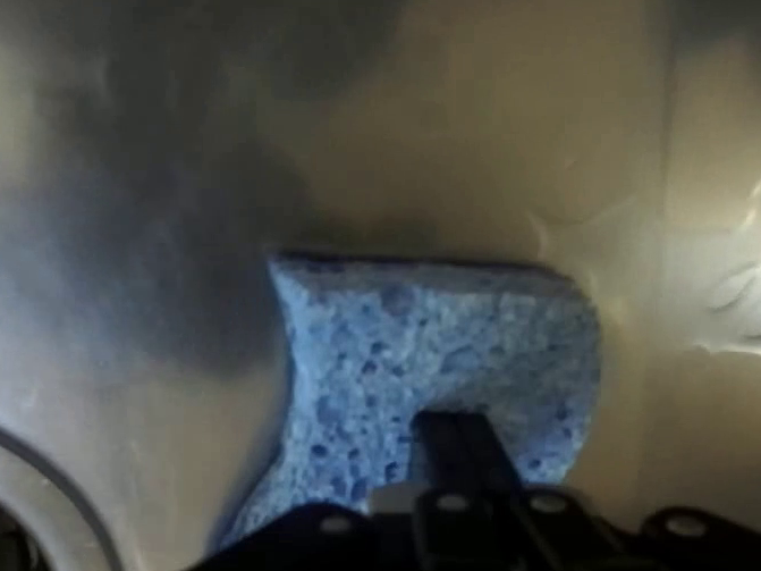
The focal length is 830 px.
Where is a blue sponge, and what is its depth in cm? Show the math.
Position in the image: (382, 369)
Opposite edges: (289, 399), (591, 414)
Size in the image = √((591 - 289)² + (414 - 399)²) = 302 px
Actual size ≈ 6.5 cm
Depth = focal length · actual size / size in the image = 830 · 6.5 / 302 = 17.9 cm
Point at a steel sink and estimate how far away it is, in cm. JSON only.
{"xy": [360, 118], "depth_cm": 15.5}
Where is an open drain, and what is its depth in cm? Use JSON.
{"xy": [84, 527], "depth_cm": 17.9}
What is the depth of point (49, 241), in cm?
15.2
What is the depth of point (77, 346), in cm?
16.1
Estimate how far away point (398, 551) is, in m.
0.123
